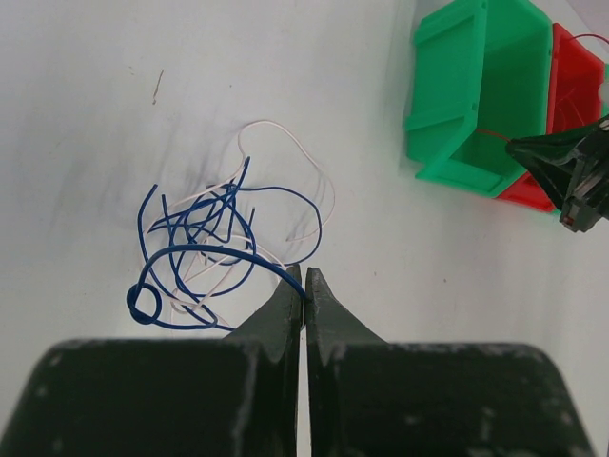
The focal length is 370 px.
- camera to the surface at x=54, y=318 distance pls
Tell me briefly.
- It's 22.1 cm away.
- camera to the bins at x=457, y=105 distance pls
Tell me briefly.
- It's 31.8 cm away.
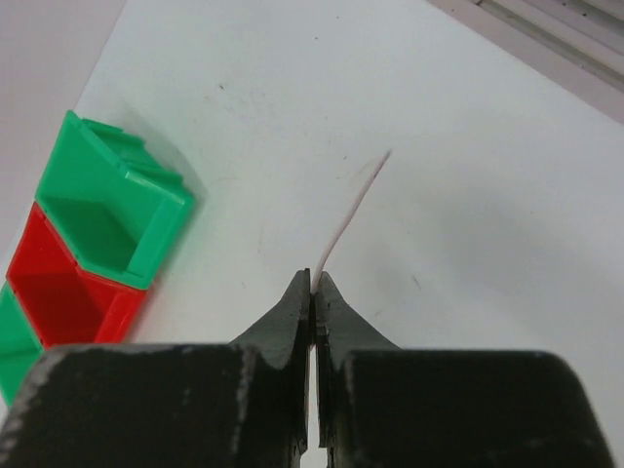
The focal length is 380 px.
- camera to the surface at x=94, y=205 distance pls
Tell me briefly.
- It's 49.0 cm away.
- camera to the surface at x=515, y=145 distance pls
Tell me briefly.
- It's 26.8 cm away.
